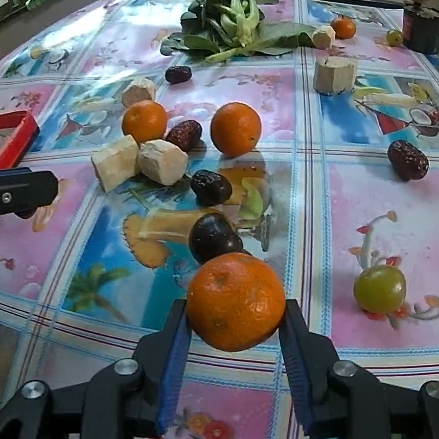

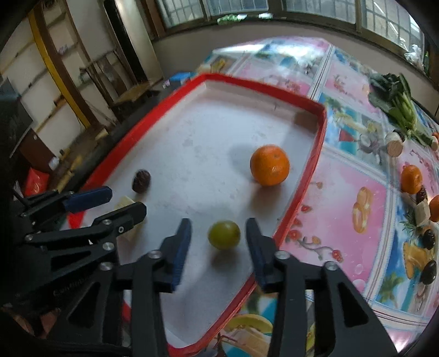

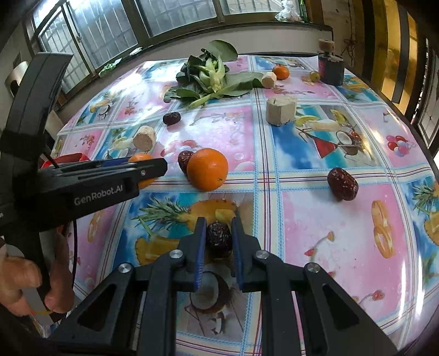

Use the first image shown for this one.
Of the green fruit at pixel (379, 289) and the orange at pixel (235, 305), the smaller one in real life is the green fruit.
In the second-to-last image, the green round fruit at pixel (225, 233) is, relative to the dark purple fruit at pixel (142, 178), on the right.
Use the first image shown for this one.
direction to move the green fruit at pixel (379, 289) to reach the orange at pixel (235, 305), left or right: left
